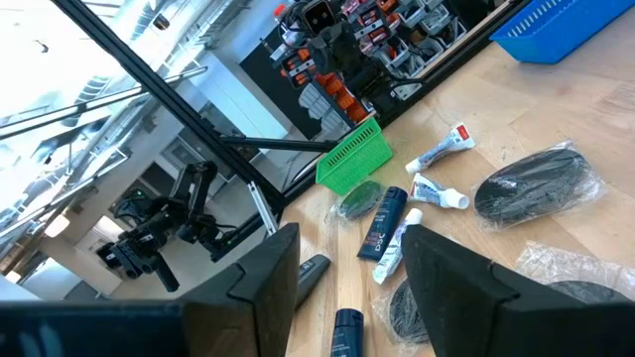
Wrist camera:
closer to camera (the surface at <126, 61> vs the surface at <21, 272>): surface at <126, 61>
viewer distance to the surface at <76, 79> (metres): 3.66
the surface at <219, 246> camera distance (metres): 0.90
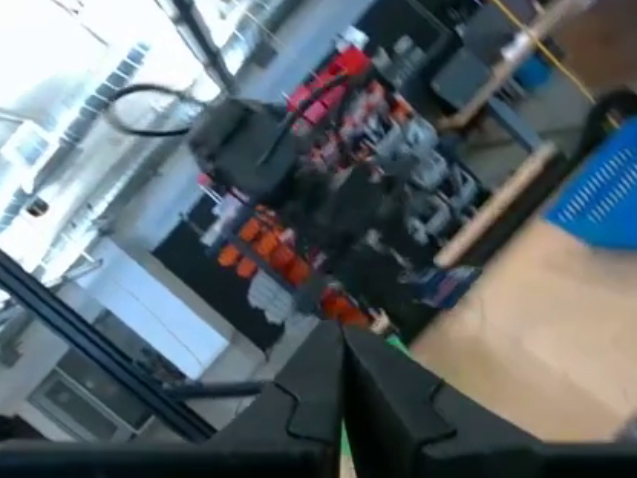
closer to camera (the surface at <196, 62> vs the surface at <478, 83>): surface at <478, 83>
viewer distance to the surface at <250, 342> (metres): 4.36
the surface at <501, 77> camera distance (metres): 2.28
